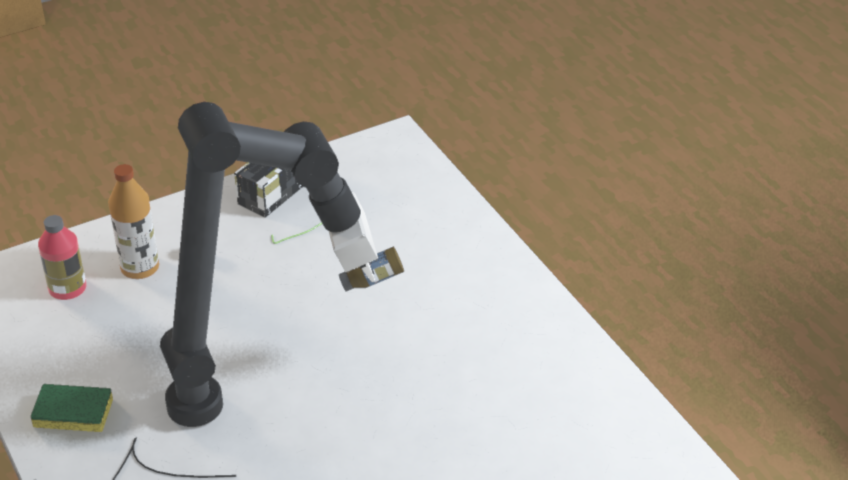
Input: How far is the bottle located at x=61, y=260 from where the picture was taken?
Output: 2.47 metres.
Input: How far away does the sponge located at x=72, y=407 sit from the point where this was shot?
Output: 2.31 metres.
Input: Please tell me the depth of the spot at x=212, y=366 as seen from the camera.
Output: Depth: 2.25 metres.
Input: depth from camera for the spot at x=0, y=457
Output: Around 3.38 metres.
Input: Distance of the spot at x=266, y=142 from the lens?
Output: Estimated at 2.06 metres.
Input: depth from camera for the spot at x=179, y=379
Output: Roughly 2.24 metres.
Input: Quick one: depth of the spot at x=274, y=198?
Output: Around 2.68 metres.
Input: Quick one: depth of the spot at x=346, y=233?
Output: Around 2.21 metres.
